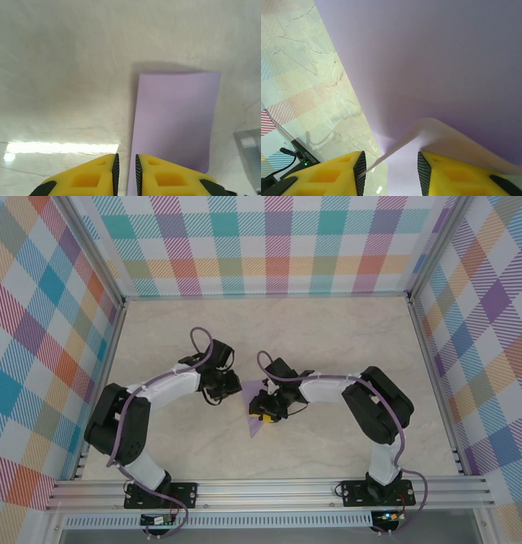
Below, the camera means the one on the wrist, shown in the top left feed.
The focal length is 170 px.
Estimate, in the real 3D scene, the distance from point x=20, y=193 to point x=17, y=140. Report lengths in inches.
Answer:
1.7
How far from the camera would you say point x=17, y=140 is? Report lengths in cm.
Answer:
10.9
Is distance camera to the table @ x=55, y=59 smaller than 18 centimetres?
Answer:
yes
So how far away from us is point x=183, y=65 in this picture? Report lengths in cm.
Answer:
14.9
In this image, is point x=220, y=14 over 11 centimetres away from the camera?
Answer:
yes
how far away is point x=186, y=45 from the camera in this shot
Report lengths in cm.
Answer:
14.5
